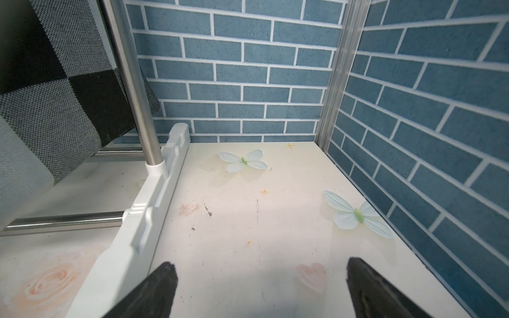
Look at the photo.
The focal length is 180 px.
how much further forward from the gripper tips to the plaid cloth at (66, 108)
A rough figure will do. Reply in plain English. About 14 centimeters along the axis.
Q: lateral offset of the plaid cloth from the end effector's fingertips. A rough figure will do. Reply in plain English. 21 centimeters to the left or so.
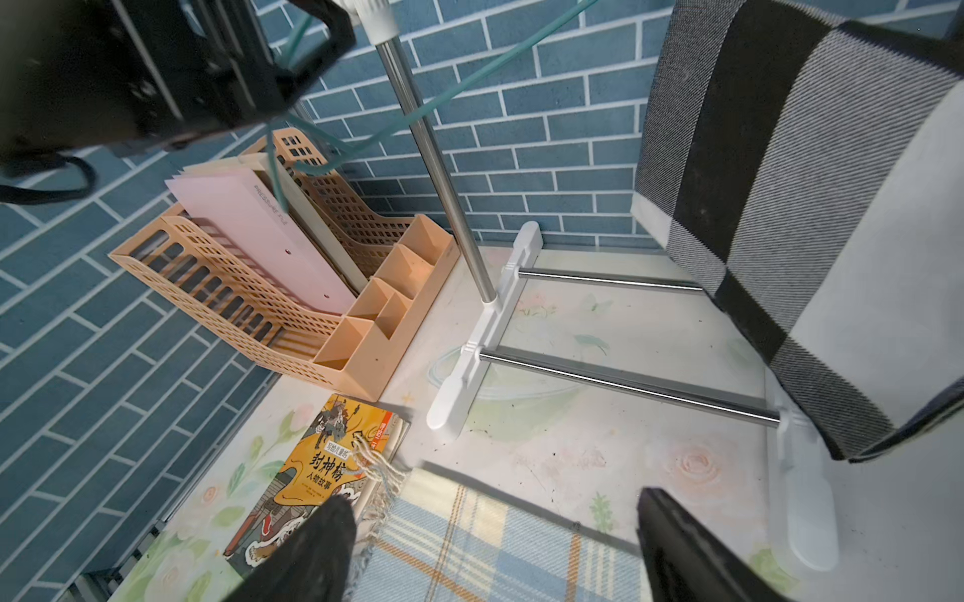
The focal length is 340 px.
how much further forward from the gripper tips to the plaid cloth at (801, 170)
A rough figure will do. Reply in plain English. About 18 centimeters along the axis.
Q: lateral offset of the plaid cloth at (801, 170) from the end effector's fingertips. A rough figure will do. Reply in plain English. 20 centimeters to the right or so.
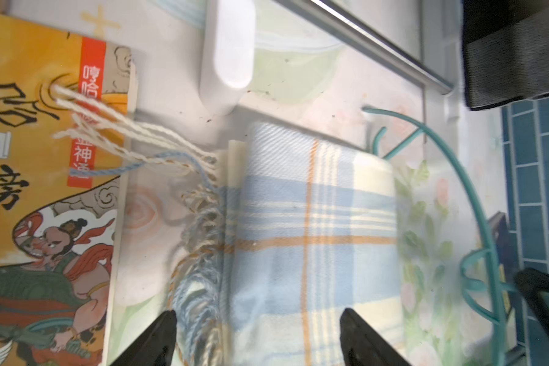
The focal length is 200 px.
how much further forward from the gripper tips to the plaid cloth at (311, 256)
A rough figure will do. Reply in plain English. About 6 centimeters along the axis.
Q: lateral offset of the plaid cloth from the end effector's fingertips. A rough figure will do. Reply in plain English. 4 centimeters to the right or so.
